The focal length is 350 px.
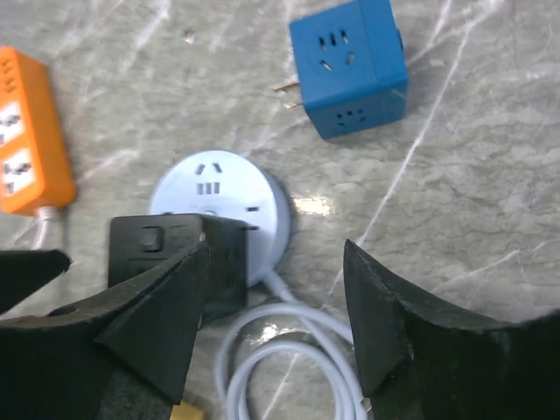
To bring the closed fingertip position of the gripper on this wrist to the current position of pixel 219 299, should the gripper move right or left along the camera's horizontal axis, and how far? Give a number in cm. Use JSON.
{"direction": "left", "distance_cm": 3.2}

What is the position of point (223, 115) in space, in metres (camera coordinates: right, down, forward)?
(-0.051, -0.075, 0.278)

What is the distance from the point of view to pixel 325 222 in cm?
24.3

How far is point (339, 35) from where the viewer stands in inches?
7.64

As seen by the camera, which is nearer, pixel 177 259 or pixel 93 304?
pixel 93 304

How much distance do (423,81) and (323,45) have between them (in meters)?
0.082

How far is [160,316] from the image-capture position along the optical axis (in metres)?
0.095

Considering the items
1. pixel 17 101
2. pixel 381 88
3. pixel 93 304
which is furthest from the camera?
pixel 17 101

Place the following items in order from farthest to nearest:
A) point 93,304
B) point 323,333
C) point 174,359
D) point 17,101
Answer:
point 17,101 > point 323,333 > point 174,359 > point 93,304

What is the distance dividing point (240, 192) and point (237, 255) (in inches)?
1.74

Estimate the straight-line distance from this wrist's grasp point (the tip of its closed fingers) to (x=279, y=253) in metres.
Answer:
0.090

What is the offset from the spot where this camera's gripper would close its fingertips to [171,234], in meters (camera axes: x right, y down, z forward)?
(-0.054, -0.005, 0.027)

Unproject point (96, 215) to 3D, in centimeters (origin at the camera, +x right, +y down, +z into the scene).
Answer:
(-16.8, 0.7, 30.2)

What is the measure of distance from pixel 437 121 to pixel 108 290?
218 mm

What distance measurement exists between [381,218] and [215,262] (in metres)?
0.114

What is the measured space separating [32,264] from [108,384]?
158mm

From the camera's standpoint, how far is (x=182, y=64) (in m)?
0.296

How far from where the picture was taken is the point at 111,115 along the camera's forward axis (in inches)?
12.26

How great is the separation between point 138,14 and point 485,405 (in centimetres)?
37.9

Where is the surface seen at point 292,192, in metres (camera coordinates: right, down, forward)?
(0.005, -0.011, 0.253)

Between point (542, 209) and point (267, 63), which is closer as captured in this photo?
point (542, 209)

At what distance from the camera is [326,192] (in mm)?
246

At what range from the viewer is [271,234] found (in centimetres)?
22.2

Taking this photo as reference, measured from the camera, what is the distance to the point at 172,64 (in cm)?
29.9

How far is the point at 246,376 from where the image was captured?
0.779 feet

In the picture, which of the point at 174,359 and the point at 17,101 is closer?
the point at 174,359

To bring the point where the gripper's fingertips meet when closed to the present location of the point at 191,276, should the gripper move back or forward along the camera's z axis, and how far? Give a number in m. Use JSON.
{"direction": "back", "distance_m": 0.026}
